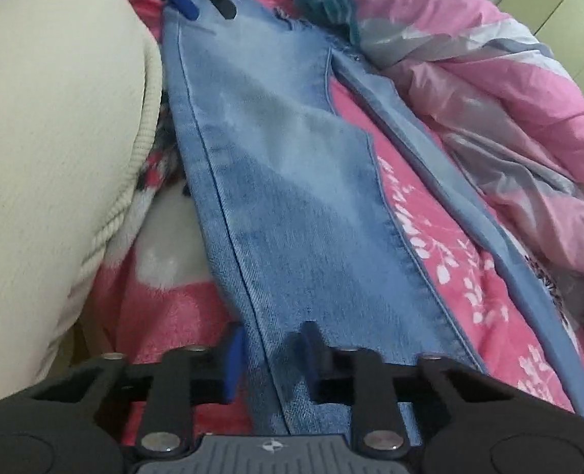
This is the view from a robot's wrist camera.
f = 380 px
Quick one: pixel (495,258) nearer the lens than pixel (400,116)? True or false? True
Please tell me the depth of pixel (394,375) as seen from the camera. ~3.4 inches
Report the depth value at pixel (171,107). ~8.5 inches
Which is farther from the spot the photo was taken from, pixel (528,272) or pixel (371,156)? Pixel (528,272)
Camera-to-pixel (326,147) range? ~10.9 inches
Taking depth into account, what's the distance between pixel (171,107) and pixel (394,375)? ~7.8 inches
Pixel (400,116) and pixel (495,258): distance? ~8.9 inches
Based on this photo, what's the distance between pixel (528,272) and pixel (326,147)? ~14.0 inches
